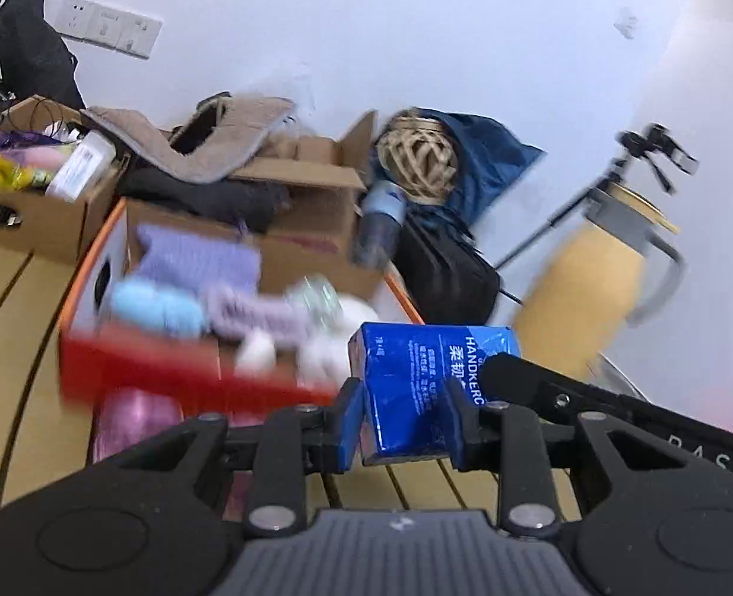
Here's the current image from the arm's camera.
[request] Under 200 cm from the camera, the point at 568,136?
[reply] Yes.
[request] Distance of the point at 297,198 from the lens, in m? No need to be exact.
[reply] The point at 297,198 sits about 0.66 m away.
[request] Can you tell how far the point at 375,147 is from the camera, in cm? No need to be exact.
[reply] Somewhere near 98 cm.
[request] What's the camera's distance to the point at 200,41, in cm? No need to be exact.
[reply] Roughly 78 cm.
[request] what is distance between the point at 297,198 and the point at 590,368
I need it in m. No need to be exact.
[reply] About 0.48 m, straight-line.
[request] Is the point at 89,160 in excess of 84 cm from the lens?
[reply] No.
